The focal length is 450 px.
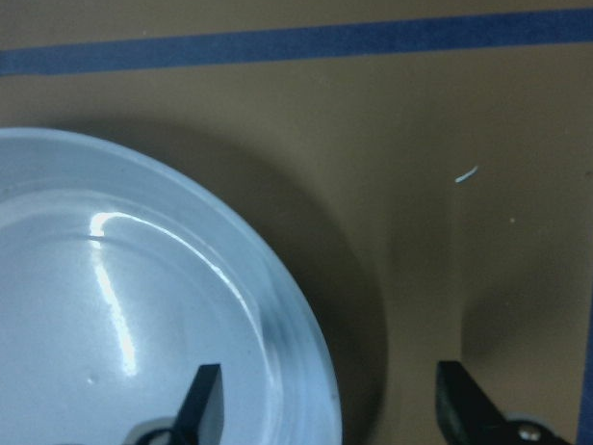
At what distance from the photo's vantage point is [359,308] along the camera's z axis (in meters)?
0.16

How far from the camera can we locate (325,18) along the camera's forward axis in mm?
143

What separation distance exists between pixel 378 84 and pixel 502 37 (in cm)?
3.9

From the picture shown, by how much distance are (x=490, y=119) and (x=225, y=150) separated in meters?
0.09

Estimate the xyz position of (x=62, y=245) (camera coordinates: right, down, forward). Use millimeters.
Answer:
(-87, 8, 165)

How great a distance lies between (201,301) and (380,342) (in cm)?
6.7

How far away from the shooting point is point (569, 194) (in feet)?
0.47

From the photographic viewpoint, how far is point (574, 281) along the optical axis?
15.0 centimetres

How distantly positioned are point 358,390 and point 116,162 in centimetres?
11.9

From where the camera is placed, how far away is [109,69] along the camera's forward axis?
155 millimetres

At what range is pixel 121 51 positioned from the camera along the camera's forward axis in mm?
153

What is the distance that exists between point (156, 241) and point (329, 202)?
63 millimetres

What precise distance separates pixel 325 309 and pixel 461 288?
0.157ft

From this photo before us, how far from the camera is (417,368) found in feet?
0.54

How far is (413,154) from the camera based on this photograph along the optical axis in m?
0.15

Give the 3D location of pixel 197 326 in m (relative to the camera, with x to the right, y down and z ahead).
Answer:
(-0.037, 0.038, 0.167)

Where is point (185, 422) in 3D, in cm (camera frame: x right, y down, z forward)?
(-2.8, 5.1, 11.4)

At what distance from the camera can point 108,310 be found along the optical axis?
0.17m

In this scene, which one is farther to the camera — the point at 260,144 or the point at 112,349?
the point at 112,349

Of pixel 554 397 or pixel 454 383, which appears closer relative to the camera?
pixel 454 383

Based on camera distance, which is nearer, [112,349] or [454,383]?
[454,383]
